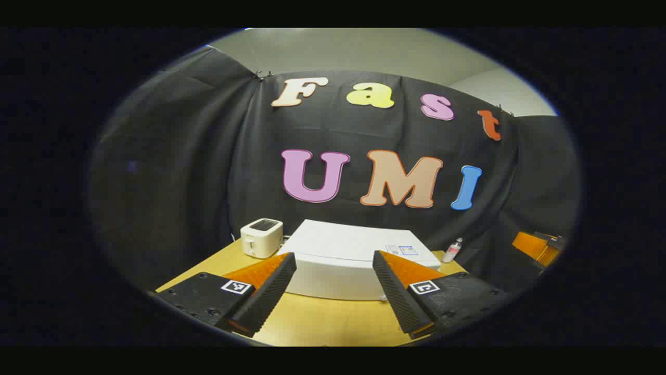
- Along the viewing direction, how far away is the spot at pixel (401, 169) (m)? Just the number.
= 0.708
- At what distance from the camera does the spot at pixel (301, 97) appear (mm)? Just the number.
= 714
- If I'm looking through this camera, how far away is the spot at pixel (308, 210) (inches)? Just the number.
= 30.0
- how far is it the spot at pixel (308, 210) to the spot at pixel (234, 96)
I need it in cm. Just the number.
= 77.2
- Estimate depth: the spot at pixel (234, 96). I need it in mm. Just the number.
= 610
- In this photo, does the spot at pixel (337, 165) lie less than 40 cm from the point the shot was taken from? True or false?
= false
